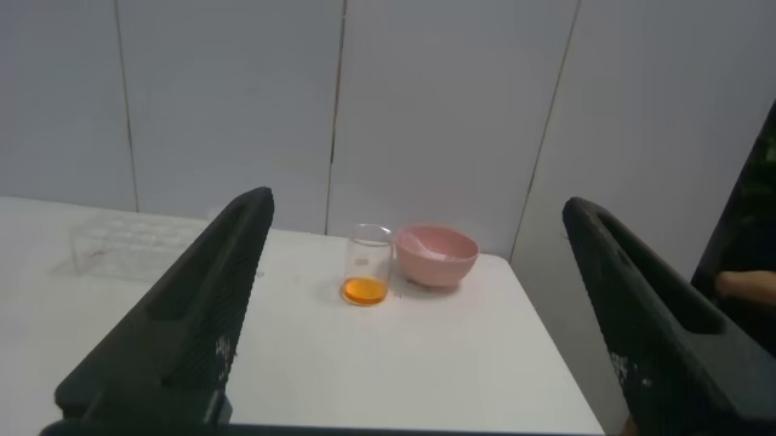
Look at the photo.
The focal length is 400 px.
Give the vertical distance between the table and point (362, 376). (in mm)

Measured up from the table, point (362, 376) is at 0mm.

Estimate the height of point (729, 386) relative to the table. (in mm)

Point (729, 386) is 302mm above the table.

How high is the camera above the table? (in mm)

The camera is 344mm above the table.

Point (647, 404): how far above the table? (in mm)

Relative to the table, the height of point (647, 404) is 287mm.

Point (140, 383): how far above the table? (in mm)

Point (140, 383) is 292mm above the table.

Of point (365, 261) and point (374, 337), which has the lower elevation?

Of point (365, 261) and point (374, 337), point (374, 337) is lower.

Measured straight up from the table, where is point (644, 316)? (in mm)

Point (644, 316) is 303mm above the table.

